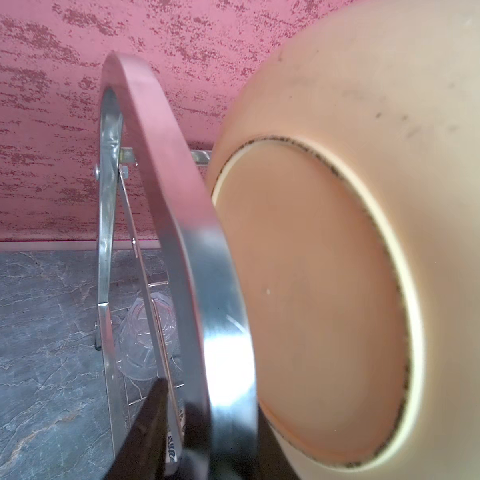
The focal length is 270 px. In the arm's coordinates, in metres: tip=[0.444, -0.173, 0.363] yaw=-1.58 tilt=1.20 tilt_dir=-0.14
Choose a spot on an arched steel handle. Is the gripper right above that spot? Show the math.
Arched steel handle: at (213, 411)
Going straight down, the gripper lands at: (198, 394)
Offset right in the picture ≈ -0.010 m (as if seen from straight overhead; perspective puts the point's pixel right of the landing spot)
Offset up in the picture ≈ -0.012 m
Picture right, in the arm's axes = (cos(yaw), sin(yaw)) = (cos(-1.58), sin(-1.58)) = (-0.009, -1.000)
Picture up, in the arm's axes = (-sin(yaw), cos(yaw)) = (1.000, -0.009)
Move = offset right × picture right + offset up × picture up = -0.010 × (-0.009, -1.000) + (-0.012) × (1.000, -0.009) = (-0.012, 0.010) m
New position = tip + move = (0.444, -0.173) + (-0.012, 0.010) = (0.432, -0.163) m
Distance to move = √((-0.012)² + 0.010²) = 0.016 m
Lined up (within 0.02 m)? 0.016 < 0.02, so yes
